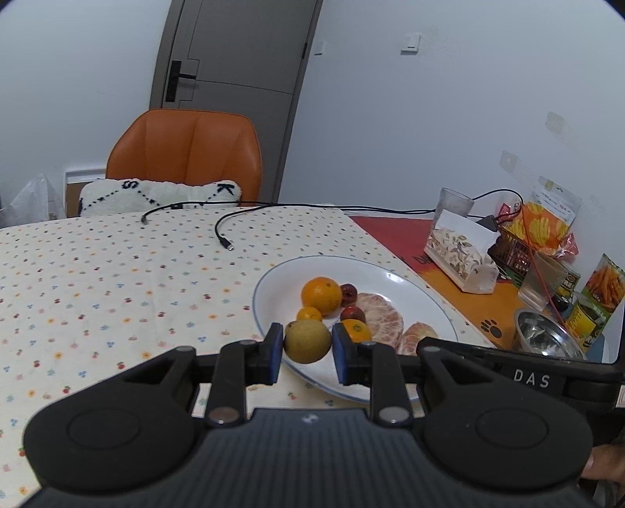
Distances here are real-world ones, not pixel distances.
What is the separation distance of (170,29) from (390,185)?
1404 mm

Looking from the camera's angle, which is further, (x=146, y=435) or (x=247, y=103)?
(x=247, y=103)

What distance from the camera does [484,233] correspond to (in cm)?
45.2

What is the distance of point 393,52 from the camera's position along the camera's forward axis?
97.2 centimetres

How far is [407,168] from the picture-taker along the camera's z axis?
3.406ft

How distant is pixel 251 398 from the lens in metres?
0.207

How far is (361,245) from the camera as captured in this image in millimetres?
503

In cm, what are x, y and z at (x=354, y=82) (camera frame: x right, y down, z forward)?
(21.1, -86.3, 120.3)

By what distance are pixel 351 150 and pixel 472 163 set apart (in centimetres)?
63.2

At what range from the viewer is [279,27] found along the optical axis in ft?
4.287

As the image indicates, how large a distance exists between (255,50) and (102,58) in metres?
0.880

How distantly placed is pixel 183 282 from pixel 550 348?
0.504 m

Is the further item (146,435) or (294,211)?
(294,211)

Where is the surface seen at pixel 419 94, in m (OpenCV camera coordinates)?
(0.415, -0.634, 0.921)

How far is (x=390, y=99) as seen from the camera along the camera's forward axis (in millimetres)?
1046

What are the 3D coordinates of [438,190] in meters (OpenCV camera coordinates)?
(0.448, -0.247, 0.928)

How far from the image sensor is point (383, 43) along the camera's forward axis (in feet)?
3.305

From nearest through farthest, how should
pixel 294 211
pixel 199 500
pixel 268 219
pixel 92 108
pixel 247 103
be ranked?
pixel 199 500, pixel 268 219, pixel 294 211, pixel 92 108, pixel 247 103

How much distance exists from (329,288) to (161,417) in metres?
0.247

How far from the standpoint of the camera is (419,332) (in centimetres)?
27.5

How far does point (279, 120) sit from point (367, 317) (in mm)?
1669

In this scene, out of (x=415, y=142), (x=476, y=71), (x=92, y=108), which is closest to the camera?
(x=476, y=71)
